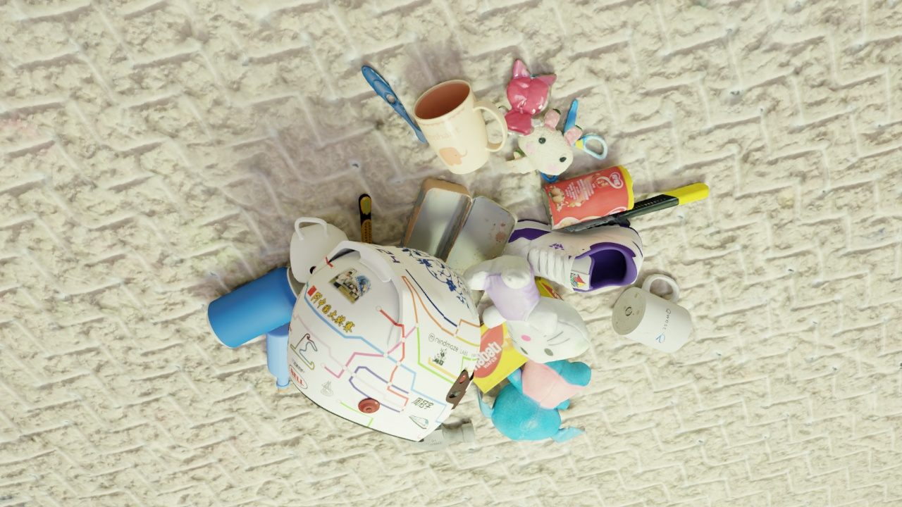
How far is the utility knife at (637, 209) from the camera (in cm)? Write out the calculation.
Edge pixels: (562, 230), (708, 188)
True size across the view ≈ 22.7 cm
Size in the image = √((708 − 562)² + (230 − 188)²) = 152 px
Focal length ≈ 650 px
Distance = focal length × true size ÷ size in the image = 650 × 22.7 ÷ 152 = 97.1 cm
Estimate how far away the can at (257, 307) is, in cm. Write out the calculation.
Edge pixels: (213, 330), (294, 290)
True size across the view ≈ 13.7 cm
Size in the image = √((294 − 213)² + (330 − 290)²) = 90 px
Distance = focal length × true size ÷ size in the image = 650 × 13.7 ÷ 90 = 98.9 cm
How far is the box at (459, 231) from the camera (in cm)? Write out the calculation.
Edge pixels: (413, 207), (504, 250)
True size across the view ≈ 15.1 cm
Size in the image = √((504 − 413)² + (250 − 207)²) = 101 px
Distance = focal length × true size ÷ size in the image = 650 × 15.1 ÷ 101 = 97.2 cm
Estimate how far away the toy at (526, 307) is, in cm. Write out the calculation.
Edge pixels: (478, 263), (570, 358)
True size across the view ≈ 19.4 cm
Size in the image = √((570 − 478)² + (358 − 263)²) = 132 px
Distance = focal length × true size ÷ size in the image = 650 × 19.4 ÷ 132 = 95.5 cm
